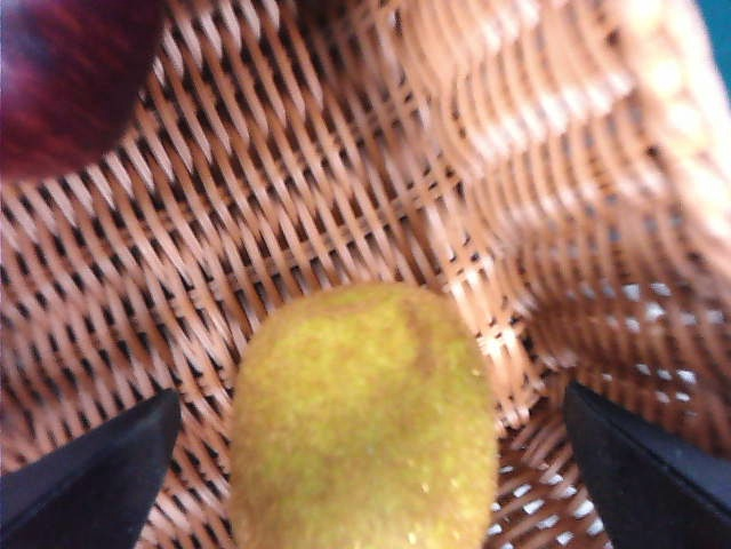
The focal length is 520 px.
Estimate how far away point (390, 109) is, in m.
0.137
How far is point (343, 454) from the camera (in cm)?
9.6
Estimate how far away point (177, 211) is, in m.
0.137
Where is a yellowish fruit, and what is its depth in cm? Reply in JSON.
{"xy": [363, 426], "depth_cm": 9.7}
